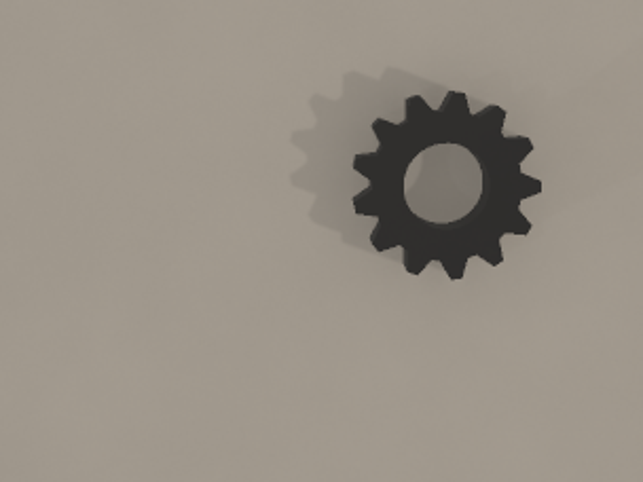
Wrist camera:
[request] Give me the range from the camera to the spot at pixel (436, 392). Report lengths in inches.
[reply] 9.5
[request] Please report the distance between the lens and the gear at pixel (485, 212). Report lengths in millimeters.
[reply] 228
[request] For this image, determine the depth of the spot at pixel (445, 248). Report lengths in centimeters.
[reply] 22.8
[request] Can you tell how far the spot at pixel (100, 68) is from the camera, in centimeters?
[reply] 23.4
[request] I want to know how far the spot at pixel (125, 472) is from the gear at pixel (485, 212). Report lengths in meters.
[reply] 0.088
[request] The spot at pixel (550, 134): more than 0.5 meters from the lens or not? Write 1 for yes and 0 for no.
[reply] 0
